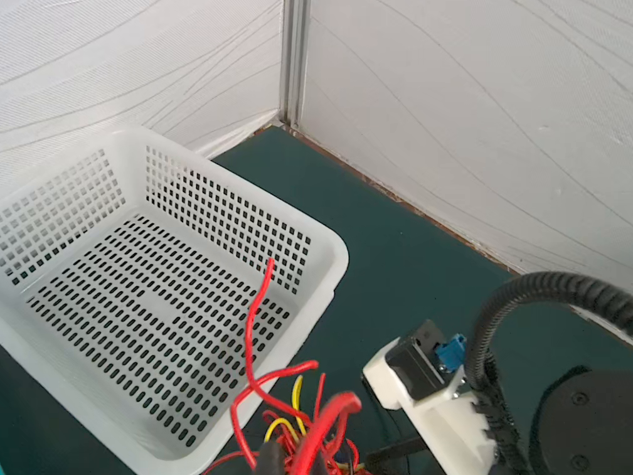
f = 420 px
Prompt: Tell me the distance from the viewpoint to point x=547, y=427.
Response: 0.188 m

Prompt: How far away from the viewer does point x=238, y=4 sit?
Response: 0.575 m

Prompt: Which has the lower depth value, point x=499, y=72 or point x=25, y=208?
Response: Point x=25, y=208

